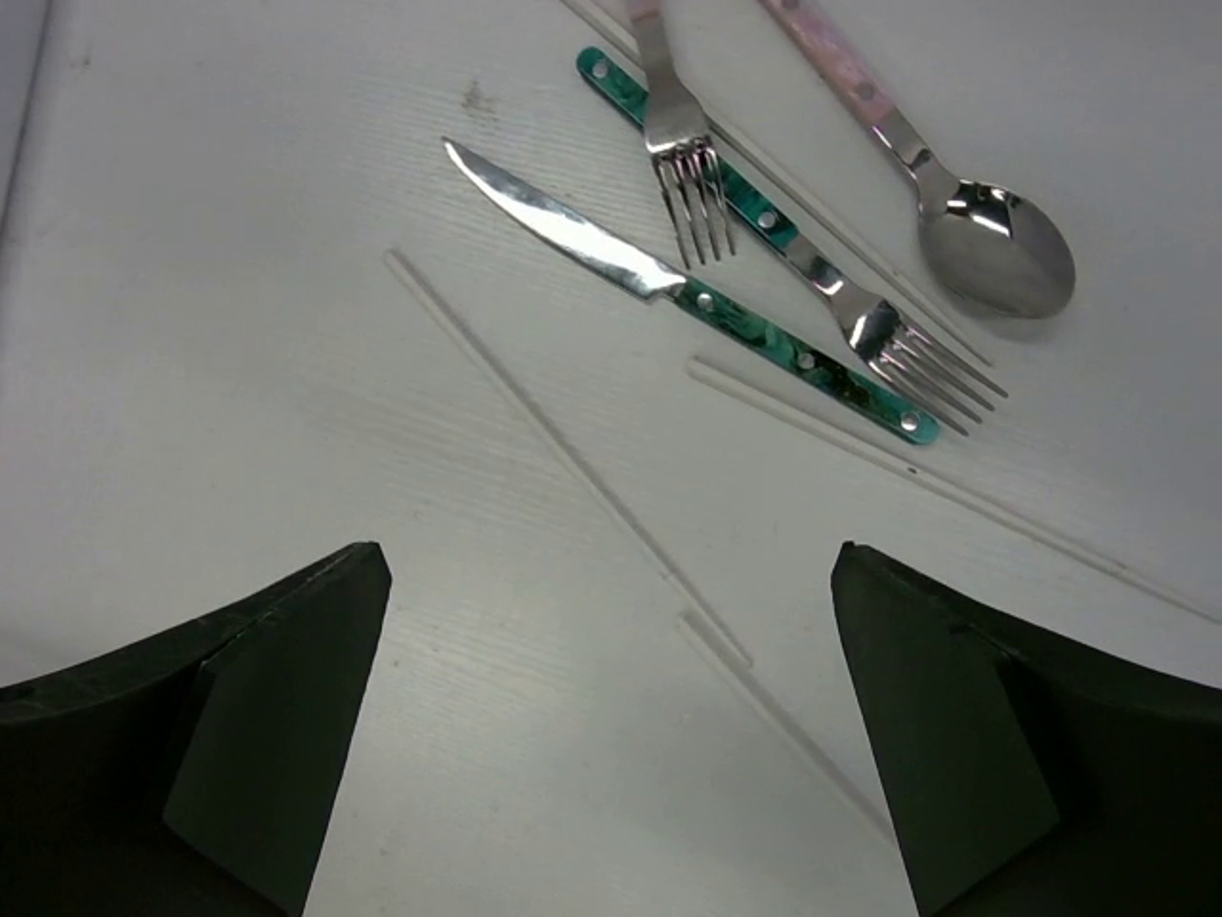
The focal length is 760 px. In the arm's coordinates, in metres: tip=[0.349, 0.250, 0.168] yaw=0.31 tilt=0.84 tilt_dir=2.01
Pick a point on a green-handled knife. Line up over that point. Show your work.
Green-handled knife: pixel (562, 228)
Spot straight below the gripper: (671, 495)
Offset right in the picture ≈ -0.044 m
Offset up in the picture ≈ 0.112 m
Picture right, in the arm's axes = (cos(yaw), sin(yaw)) = (cos(0.31), sin(0.31)) = (0.952, 0.305)
Picture up, in the arm's axes = (-sin(yaw), cos(yaw)) = (-0.305, 0.952)
Move = offset right × picture right + offset up × picture up = -0.044 × (0.952, 0.305) + 0.112 × (-0.305, 0.952) = (-0.076, 0.093) m
New position = tip + move = (0.349, 0.250) + (-0.076, 0.093) = (0.273, 0.343) m
Distance to move = √((-0.076)² + 0.093²) = 0.120 m
Lined up before the move (within 0.02 m)? 0.120 ≥ 0.02, so no
